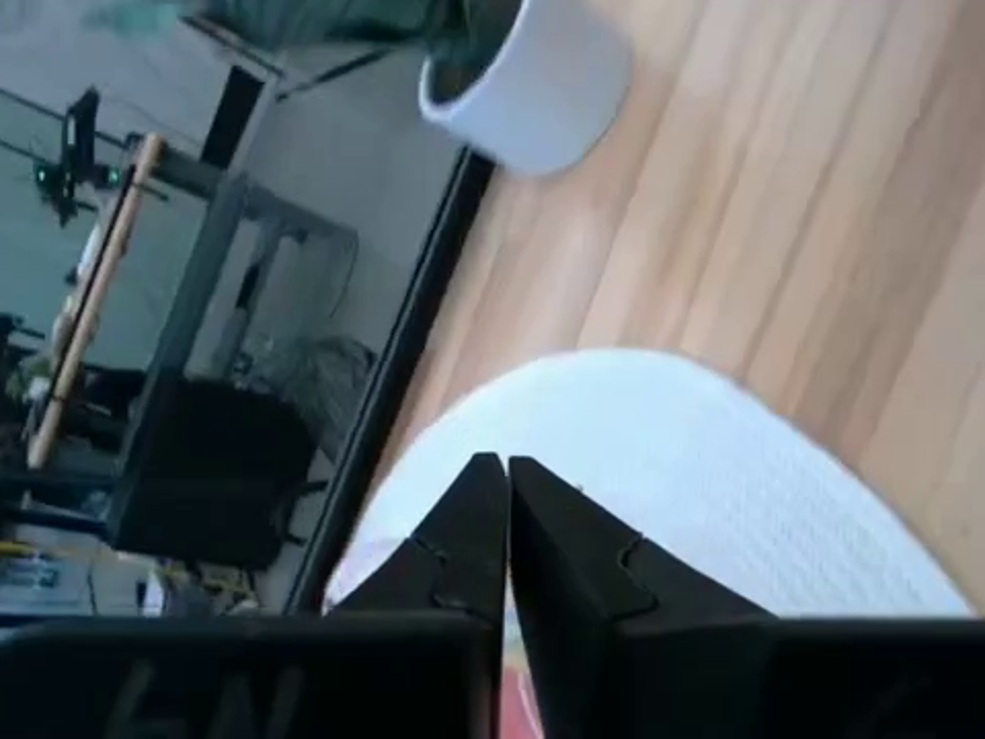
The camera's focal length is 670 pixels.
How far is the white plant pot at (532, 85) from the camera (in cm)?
34.7
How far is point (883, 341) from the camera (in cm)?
21.1
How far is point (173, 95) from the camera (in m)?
3.673
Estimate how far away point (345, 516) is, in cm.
43.3
